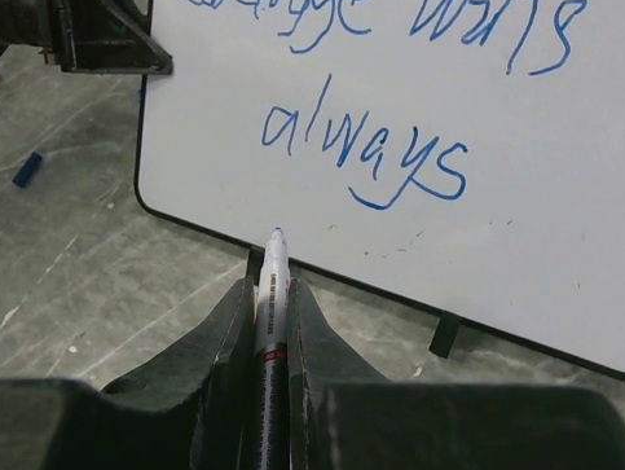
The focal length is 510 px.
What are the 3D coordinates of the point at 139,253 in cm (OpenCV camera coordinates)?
(-16.0, 1.7, 46.1)

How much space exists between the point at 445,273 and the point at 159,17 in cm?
31.4

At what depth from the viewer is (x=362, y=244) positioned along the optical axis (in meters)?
0.36

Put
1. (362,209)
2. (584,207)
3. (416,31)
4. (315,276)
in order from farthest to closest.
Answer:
(315,276)
(362,209)
(416,31)
(584,207)

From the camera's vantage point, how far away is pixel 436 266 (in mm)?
338

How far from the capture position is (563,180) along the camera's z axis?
298 millimetres

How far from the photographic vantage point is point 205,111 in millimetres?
413

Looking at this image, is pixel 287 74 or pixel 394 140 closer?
pixel 394 140

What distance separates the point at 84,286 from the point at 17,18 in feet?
0.78

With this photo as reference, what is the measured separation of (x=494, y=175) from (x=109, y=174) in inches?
14.87

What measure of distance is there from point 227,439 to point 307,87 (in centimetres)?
31.5

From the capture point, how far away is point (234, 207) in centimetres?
40.9

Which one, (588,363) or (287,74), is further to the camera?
(287,74)

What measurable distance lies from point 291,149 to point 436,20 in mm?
132

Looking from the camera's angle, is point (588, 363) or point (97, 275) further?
point (97, 275)

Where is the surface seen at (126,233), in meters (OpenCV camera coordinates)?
(-0.177, -0.001, 0.474)

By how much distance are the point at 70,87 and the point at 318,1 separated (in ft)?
1.23

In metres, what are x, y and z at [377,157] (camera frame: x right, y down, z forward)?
(0.044, -0.053, 0.349)

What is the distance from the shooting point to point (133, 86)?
1.850 ft

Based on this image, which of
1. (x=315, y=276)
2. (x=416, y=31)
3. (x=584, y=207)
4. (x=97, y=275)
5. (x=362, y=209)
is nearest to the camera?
(x=584, y=207)

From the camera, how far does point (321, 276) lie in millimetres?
408

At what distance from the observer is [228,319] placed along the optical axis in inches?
4.35

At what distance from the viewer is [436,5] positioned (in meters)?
0.32
